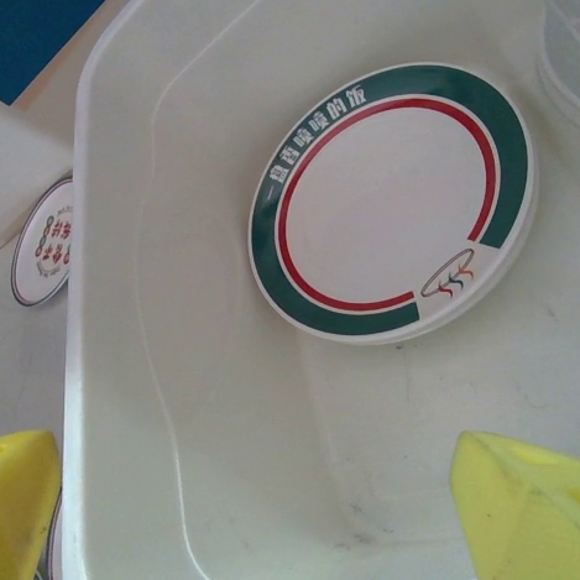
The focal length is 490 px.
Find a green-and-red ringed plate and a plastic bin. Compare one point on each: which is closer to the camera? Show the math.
Green-and-red ringed plate: at (393, 203), depth ~ 30.0 cm
Plastic bin: at (79, 294), depth ~ 22.2 cm
Compare the depths: 22.2 < 30.0
Closer to the camera: plastic bin
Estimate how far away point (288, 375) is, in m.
0.32
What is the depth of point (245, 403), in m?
0.27
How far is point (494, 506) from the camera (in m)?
0.08
